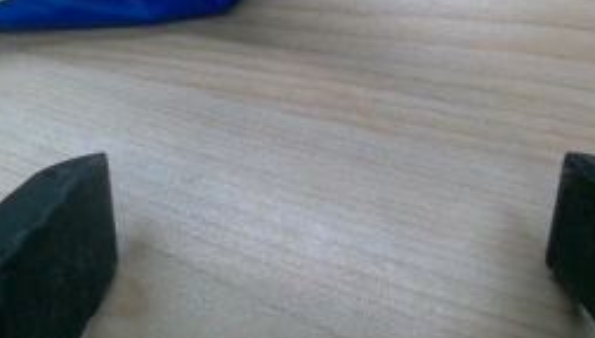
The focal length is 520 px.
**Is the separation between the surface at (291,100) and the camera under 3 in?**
No

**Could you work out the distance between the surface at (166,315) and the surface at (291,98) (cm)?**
About 5.3 cm

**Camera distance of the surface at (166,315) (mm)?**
About 96 mm

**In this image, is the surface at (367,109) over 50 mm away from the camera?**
Yes

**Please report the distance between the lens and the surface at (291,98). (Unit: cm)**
About 11.7 cm

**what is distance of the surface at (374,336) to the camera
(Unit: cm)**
About 9.5 cm

